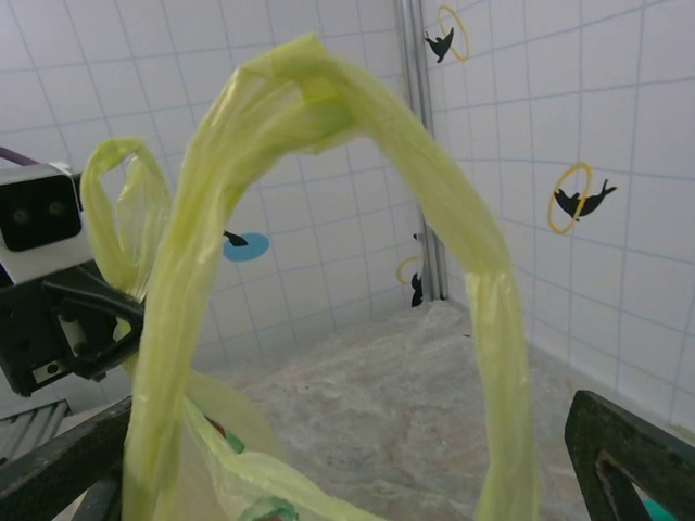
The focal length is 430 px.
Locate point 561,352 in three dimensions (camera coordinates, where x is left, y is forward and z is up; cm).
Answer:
(-32.2, 64.6, -13.9)

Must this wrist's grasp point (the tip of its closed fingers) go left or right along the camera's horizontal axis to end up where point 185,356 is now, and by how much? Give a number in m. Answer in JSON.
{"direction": "left", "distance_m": 0.038}

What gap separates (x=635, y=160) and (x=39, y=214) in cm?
54.8

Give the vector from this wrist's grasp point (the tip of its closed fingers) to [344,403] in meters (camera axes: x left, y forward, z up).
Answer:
(0.012, 0.513, -0.169)

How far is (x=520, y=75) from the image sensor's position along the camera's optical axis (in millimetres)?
584

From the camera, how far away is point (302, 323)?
0.855 meters

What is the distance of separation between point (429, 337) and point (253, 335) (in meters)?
0.335

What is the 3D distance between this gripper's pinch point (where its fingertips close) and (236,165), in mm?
63

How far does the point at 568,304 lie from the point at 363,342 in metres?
0.343

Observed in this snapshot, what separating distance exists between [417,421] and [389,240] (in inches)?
16.30

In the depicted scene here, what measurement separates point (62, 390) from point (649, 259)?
898mm

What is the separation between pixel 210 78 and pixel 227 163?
26.91 inches

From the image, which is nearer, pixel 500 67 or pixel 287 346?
pixel 500 67

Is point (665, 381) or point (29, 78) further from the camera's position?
point (29, 78)

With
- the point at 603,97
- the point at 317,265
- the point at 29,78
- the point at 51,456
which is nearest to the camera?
the point at 51,456

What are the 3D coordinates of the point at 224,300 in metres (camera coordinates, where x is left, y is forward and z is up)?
(0.235, 0.785, -0.072)

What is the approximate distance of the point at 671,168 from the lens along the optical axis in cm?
43.1

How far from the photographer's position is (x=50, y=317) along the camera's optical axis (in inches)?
9.80

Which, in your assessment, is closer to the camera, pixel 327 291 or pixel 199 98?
pixel 199 98

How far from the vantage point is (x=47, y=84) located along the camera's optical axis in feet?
2.014

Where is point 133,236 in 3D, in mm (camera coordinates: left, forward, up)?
(113, 219, 13)

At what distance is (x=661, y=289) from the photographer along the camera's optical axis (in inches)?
18.61

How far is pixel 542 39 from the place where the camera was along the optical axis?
21.15 inches

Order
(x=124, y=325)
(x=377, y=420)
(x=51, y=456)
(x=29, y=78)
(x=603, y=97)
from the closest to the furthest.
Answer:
1. (x=51, y=456)
2. (x=124, y=325)
3. (x=603, y=97)
4. (x=377, y=420)
5. (x=29, y=78)

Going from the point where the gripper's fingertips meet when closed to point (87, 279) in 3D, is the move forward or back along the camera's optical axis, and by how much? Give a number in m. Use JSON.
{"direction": "forward", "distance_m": 0.150}

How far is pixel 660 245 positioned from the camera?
0.462 m

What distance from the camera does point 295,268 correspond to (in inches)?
32.34
